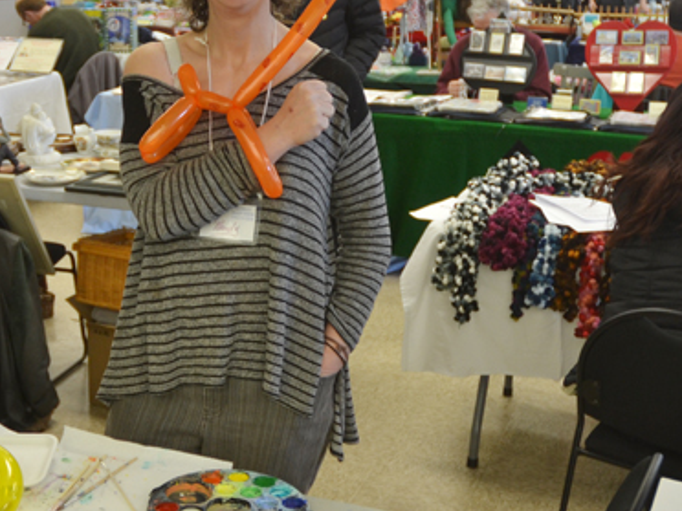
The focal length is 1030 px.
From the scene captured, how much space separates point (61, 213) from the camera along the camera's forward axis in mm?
5710

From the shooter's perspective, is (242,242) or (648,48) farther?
(648,48)

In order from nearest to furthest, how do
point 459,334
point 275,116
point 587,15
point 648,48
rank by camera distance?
point 275,116 → point 459,334 → point 648,48 → point 587,15

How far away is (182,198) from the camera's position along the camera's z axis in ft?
4.56

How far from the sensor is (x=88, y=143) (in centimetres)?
391

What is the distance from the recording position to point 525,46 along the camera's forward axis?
189 inches

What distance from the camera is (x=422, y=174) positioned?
475 centimetres

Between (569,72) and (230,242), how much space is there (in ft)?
12.4

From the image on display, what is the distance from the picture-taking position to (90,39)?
6239 millimetres

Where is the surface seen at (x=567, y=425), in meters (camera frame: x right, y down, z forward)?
(0.71, 0.54, 3.45)

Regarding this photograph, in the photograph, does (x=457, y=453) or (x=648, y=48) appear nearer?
(x=457, y=453)

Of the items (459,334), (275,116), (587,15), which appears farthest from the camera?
(587,15)

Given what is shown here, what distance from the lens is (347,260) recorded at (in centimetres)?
155

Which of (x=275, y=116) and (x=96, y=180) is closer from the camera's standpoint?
(x=275, y=116)

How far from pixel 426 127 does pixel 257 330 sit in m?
3.32

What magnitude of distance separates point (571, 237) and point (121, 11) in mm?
5639

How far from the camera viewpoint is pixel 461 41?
16.7ft

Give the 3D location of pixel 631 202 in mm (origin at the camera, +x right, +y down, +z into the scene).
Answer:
(647, -121, 2452)

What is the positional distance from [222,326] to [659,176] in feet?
4.18

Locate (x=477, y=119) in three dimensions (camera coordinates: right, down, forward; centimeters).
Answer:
(58, -59, 459)

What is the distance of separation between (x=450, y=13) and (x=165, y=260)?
16.5 ft

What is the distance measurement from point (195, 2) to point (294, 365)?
22.7 inches

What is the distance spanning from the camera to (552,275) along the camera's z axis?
9.85 ft
